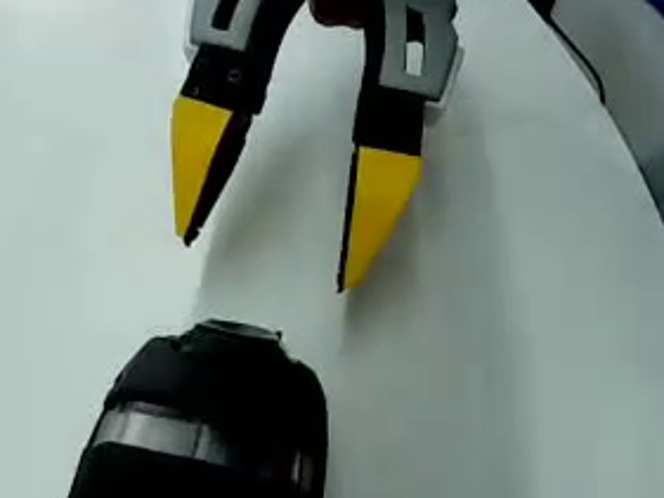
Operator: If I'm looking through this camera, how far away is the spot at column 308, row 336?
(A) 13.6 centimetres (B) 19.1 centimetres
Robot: B
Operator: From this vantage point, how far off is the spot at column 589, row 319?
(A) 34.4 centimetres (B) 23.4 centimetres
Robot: B
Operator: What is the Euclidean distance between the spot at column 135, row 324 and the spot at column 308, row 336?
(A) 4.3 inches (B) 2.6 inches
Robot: B
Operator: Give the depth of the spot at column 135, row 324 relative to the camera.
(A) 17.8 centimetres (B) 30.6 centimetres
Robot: A
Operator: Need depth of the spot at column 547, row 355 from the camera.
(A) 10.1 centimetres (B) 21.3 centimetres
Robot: B
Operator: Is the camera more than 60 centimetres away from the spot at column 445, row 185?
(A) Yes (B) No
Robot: B
